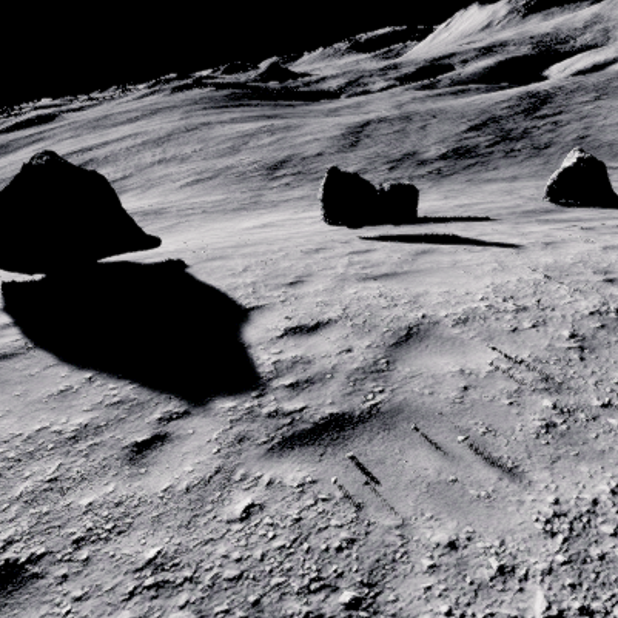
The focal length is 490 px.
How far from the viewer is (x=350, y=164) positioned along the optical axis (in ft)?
140

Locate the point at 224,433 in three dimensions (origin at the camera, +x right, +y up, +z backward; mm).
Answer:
(-652, -950, -3710)

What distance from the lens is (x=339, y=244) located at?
35.6ft

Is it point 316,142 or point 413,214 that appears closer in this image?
point 413,214

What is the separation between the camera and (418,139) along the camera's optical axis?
156 ft

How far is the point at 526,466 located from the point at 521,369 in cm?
128

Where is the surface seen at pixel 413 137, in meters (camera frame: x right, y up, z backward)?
(9.95, 16.44, -48.28)

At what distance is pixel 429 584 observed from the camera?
2436 millimetres

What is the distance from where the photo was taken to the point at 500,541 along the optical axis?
266cm

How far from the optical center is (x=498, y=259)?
7.91m

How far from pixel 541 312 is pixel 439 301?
111cm

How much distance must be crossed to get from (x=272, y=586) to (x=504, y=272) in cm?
584

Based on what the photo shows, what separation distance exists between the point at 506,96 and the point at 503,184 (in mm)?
33504

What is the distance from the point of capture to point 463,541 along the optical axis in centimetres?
267

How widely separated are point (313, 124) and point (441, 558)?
67672mm

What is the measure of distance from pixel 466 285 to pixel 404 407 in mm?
3210

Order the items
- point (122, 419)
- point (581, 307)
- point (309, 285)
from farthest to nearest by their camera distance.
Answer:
point (309, 285)
point (581, 307)
point (122, 419)

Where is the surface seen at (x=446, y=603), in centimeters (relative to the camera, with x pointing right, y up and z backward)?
(64, -139, -234)

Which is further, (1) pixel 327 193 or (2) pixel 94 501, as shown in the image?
(1) pixel 327 193

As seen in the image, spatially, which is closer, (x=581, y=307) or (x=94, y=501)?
(x=94, y=501)

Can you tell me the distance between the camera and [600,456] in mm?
3234

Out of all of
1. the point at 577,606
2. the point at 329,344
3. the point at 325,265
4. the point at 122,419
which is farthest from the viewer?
the point at 325,265

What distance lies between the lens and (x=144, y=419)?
3983 millimetres
